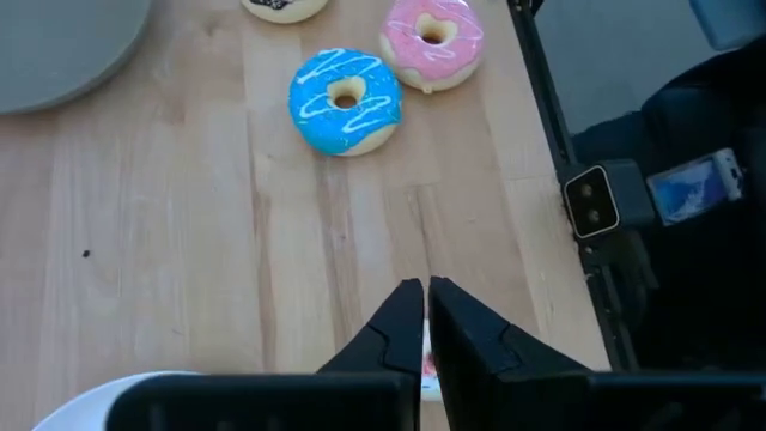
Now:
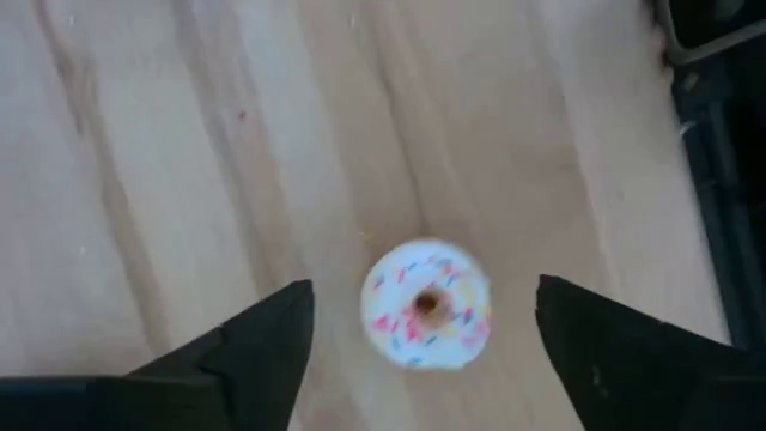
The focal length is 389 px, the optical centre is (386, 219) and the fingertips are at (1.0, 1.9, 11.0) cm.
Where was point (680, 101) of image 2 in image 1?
[583, 260]
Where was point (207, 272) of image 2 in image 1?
[307, 325]
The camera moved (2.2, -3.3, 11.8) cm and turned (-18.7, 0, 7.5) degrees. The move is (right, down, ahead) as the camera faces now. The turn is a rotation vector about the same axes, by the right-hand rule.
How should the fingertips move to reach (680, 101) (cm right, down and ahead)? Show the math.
Match in image 1: (583, 260)
Lens distortion: small
Corrected for the turn = (583, 260) rotated by (18.7, 0, -7.5) degrees = (584, 104)
Disparity in x = 584 - 680 = -96 px
Pixels from centre = 584 - 386 = 198 px
Depth = (focal length * move right - pixels from centre * move ahead) / disparity = (389 * 2.2 - 198 * 11.8) / (-96) = (855.8 - 2336.4) / (-96) = -1480.6 / (-96) = 15.4 cm
Right of the camera ~ 11.8 cm
Down from the camera ~ -4.8 cm
Offset = (right, down, depth) - fingertips = (11.8, -4.8, 15.4) - (1.0, 1.9, 11.0) = (10.8, -6.7, 4.4) cm
Between the fingers? no
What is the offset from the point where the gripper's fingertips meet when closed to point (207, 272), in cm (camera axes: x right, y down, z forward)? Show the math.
Match in image 1: (307, 325)
Lens distortion: small
Corrected for the turn = (307, 325) rotated by (18.7, 0, -7.5) degrees = (316, 205)
Disparity in x = 316 - 207 = 109 px
Pixels from centre = 316 - 386 = -70 px
Depth = (focal length * move right - pixels from centre * move ahead) / disparity = (389 * 2.2 - (-70) * 11.8) / 109 = (855.8 - (-826)) / 109 = 1681.8 / 109 = 15.4 cm
Right of the camera = (x - centre x) * depth / focal length = (207 - 386) * 15.4 / 389 = -7.1 cm
Down from the camera = (y - centre y) * depth / focal length = (272 - 219) * 15.4 / 389 = 2.1 cm
Offset = (right, down, depth) - fingertips = (-7.1, 2.1, 15.4) - (1.0, 1.9, 11.0) = (-8.1, 0.2, 4.4) cm
Between the fingers? no
